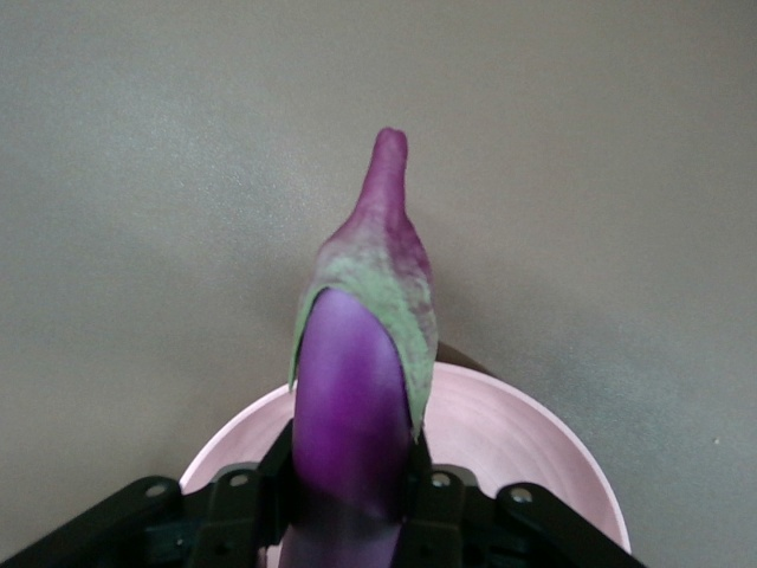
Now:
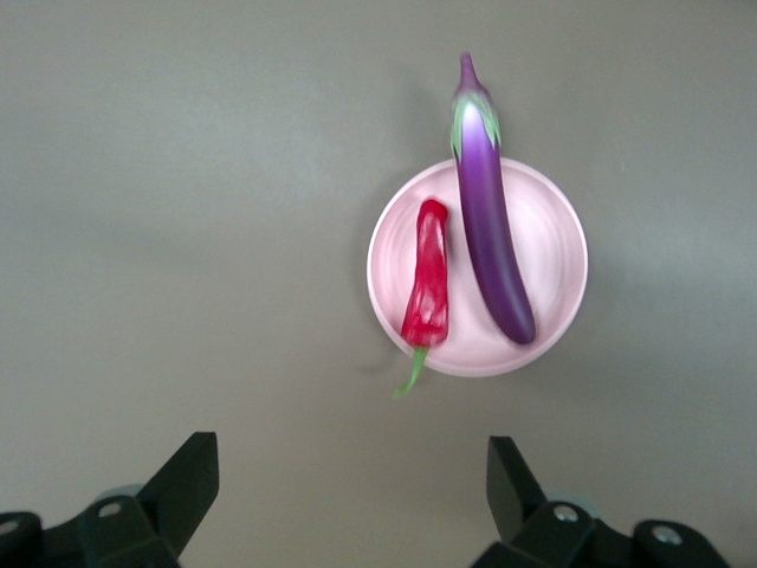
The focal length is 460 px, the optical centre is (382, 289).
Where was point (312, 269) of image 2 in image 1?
[55, 475]
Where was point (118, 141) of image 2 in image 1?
out of view
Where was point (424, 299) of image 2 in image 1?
out of view
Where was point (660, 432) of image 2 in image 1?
out of view
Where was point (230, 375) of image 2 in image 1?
out of view
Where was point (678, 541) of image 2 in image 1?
on the gripper
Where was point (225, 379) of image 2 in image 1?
out of view
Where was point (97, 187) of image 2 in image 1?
out of view
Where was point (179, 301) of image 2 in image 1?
out of view
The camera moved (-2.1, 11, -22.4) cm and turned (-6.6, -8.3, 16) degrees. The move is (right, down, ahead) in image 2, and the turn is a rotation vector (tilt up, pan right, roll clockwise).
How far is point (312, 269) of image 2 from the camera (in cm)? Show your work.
Match in image 1: (55, 475)
Lens distortion: small
Without the rotation = (55, 475) rotated by (6.6, 8.3, -16) degrees = (205, 468)
Parallax in y = 468 - 269 = 199 px
Pixels from centre = 468 - 289 = 179 px
Depth = (focal length * move down - pixels from centre * move ahead) / parallax = (460 * 11 - 179 * (-22.4)) / 199 = (5060 - (-4009.6)) / 199 = 9069.6 / 199 = 45.6 cm
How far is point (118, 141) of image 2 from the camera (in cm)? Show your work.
Match in image 1: out of view, so can't triangulate
Estimated depth ≈ 44.2 cm
